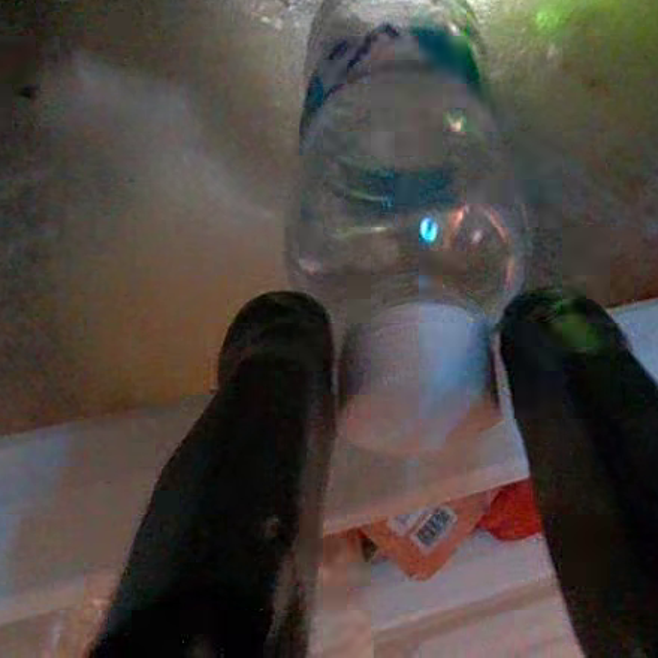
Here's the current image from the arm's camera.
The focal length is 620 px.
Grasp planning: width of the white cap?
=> approx. 1.0 inches
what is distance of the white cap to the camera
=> approx. 3.7 inches
